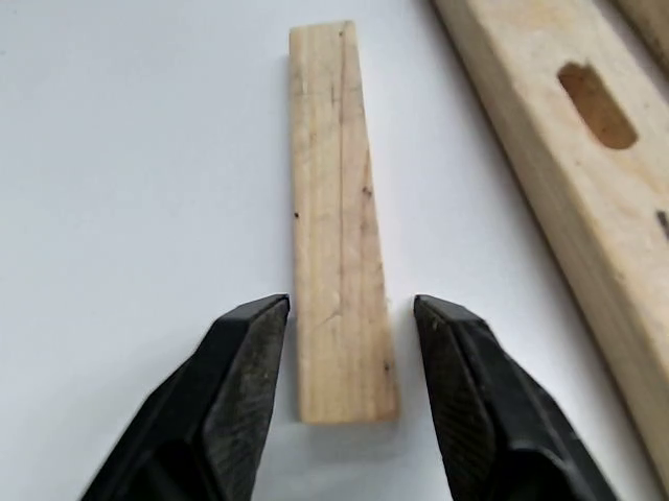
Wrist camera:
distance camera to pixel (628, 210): 85 mm
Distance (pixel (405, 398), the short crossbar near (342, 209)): 63 mm
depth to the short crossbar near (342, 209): 103 mm
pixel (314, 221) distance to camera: 103 mm
